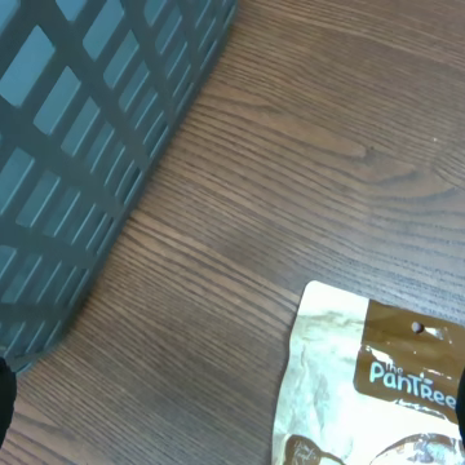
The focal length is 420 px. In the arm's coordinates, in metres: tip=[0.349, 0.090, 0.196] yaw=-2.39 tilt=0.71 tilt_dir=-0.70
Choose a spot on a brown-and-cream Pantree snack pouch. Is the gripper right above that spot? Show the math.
Brown-and-cream Pantree snack pouch: pixel (380, 355)
Spot straight below the gripper: (255, 355)
Error right in the picture ≈ 0.080 m
Error up in the picture ≈ 0.001 m
Picture right, in the arm's axes = (cos(yaw), sin(yaw)) = (cos(-2.39), sin(-2.39)) = (-0.731, -0.683)
Picture up, in the arm's axes = (-sin(yaw), cos(yaw)) = (0.683, -0.731)
Move = error right * picture right + error up * picture up = 0.080 * (-0.731, -0.683) + 0.001 * (0.683, -0.731) = (-0.058, -0.055) m
Goal = tip + move = (0.349, 0.090) + (-0.058, -0.055) = (0.291, 0.035) m
Distance to move = sqrt((-0.058)^2 + (-0.055)^2) = 0.080 m
Lined up (within 0.02 m)? 0.080 >= 0.02, so no
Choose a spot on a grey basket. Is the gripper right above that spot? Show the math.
Grey basket: pixel (1, 105)
Spot straight below the gripper: (255, 355)
Error right in the picture ≈ -0.078 m
Error up in the picture ≈ 0.084 m
Picture right, in the arm's axes = (cos(yaw), sin(yaw)) = (cos(-2.39), sin(-2.39)) = (-0.731, -0.683)
Picture up, in the arm's axes = (-sin(yaw), cos(yaw)) = (0.683, -0.731)
Move = error right * picture right + error up * picture up = -0.078 * (-0.731, -0.683) + 0.084 * (0.683, -0.731) = (0.114, -0.008) m
Goal = tip + move = (0.349, 0.090) + (0.114, -0.008) = (0.463, 0.082) m
Distance to move = sqrt(0.114^2 + (-0.008)^2) = 0.114 m
Lined up (within 0.02 m)? 0.114 >= 0.02, so no
